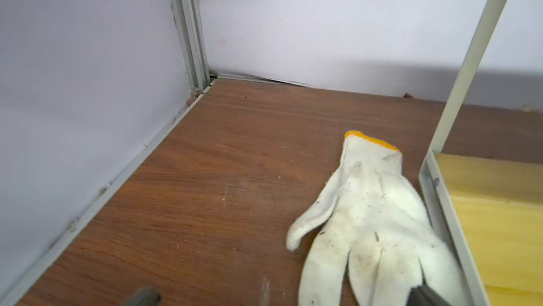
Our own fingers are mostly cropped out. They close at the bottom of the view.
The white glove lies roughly 135 millimeters from the fingertips.
